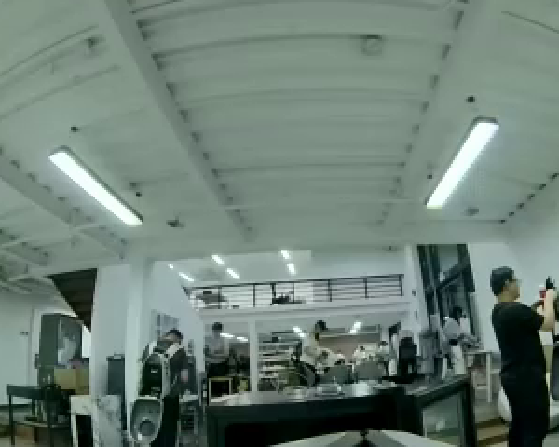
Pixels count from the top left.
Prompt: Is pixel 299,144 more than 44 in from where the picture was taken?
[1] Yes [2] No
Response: [1] Yes

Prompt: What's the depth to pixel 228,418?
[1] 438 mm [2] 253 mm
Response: [1] 438 mm

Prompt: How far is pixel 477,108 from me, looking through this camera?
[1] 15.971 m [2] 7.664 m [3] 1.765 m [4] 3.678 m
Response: [3] 1.765 m

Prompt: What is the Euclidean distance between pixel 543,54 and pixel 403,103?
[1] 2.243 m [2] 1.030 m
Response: [2] 1.030 m

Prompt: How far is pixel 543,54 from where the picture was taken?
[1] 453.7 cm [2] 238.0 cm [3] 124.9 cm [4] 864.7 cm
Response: [3] 124.9 cm

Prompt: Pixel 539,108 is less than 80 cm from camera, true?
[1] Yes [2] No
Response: [2] No

